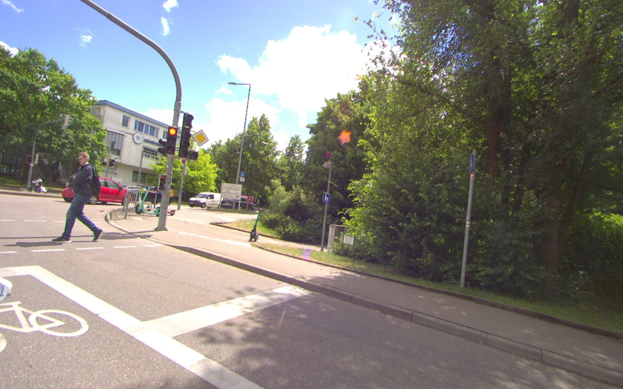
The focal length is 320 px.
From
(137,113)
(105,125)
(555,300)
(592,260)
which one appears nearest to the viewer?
(555,300)

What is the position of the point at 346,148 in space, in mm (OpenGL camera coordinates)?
(2657, 4206, -25614)

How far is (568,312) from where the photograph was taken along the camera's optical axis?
6.47 metres

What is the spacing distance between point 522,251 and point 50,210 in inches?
617

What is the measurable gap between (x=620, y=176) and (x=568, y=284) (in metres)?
3.35

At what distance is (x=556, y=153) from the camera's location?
281 inches

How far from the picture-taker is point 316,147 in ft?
80.0

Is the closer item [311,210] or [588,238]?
[588,238]

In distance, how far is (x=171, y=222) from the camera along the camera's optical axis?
42.5ft

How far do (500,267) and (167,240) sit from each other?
8.36m

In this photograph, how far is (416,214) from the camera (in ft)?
27.2

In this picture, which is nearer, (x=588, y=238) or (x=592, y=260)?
(x=592, y=260)

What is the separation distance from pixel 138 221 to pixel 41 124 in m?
25.4

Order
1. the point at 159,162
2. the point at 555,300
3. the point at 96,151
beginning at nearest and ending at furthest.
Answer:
the point at 555,300 → the point at 96,151 → the point at 159,162

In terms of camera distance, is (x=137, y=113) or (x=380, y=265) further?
(x=137, y=113)

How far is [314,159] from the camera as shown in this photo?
26830mm

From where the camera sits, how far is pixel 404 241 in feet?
26.1

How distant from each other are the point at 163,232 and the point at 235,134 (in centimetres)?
1930

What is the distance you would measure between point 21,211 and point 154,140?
121 ft

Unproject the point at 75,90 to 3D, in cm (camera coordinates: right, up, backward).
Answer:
(-2206, 1006, -2981)

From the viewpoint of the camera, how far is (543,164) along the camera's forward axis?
7.29 meters

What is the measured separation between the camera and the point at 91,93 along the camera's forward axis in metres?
32.5

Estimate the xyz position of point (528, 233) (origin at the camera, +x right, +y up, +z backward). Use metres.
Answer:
(4.80, -0.64, -7.14)
